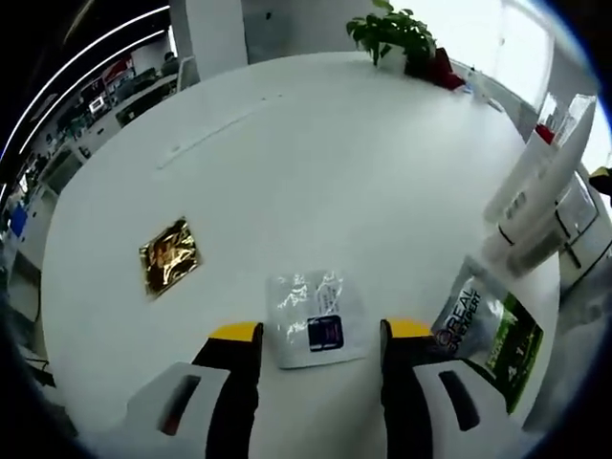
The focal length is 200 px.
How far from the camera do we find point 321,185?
0.192 meters

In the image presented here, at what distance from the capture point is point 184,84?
3.320 feet

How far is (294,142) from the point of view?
0.781 feet

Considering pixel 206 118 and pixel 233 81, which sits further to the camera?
pixel 233 81

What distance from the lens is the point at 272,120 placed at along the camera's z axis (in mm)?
279

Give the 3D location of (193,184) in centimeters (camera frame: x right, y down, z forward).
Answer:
(-13.5, -5.2, 20.3)

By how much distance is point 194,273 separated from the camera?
0.143 meters

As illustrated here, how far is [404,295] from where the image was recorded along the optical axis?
0.426 ft

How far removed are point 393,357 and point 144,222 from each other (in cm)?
25.6

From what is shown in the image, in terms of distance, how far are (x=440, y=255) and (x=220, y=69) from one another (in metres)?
2.881

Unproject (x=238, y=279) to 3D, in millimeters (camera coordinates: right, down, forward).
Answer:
(-53, 38, 141)

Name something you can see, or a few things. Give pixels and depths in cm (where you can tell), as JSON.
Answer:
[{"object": "round white table", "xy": [316, 163], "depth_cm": 21.3}, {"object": "white sachet", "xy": [316, 317], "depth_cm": 12.5}, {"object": "potted plant", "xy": [393, 32]}, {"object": "gold sachet", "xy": [170, 255], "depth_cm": 15.1}]

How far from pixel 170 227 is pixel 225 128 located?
0.191 m

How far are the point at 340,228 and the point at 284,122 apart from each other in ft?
0.659

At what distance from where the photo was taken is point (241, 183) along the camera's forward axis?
0.198 meters

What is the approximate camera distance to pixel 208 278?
0.462 feet

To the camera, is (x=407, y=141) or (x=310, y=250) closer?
(x=310, y=250)

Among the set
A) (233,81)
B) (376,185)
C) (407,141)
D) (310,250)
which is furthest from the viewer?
(233,81)
